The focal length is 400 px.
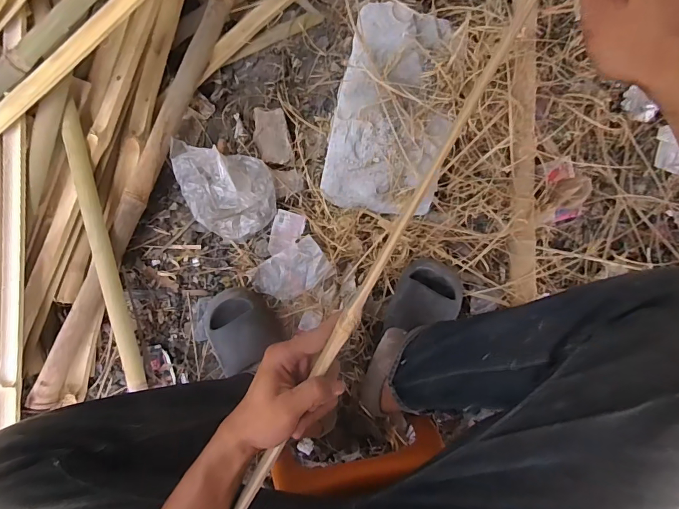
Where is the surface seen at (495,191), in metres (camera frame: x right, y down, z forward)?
(0.265, -0.109, 0.746)

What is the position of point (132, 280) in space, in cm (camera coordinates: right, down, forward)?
(-40.2, 5.0, 73.2)

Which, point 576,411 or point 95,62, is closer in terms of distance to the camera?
point 576,411

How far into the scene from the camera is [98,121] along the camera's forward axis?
2.155ft

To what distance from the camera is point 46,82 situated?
0.605 meters

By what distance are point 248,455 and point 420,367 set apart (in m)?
0.319

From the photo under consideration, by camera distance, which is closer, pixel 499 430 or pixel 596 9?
pixel 596 9

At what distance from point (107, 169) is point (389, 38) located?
1.792ft

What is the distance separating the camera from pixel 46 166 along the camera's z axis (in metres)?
0.637

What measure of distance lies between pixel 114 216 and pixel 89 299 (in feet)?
0.503

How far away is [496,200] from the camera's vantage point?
0.748 m

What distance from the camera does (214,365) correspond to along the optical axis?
739 mm

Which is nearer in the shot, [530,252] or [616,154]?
[530,252]

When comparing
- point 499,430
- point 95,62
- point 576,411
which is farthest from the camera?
point 95,62

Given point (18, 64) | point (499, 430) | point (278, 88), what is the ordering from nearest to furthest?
point (499, 430) < point (18, 64) < point (278, 88)

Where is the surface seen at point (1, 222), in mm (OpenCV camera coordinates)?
(-568, -54, 614)

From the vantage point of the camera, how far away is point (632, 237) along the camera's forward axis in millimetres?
806

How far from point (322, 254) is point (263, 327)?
0.586ft

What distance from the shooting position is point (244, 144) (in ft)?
2.543

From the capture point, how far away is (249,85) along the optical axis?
81.6 cm

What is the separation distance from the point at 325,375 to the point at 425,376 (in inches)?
10.94

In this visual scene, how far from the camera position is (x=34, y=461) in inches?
14.06

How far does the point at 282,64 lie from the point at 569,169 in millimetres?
571
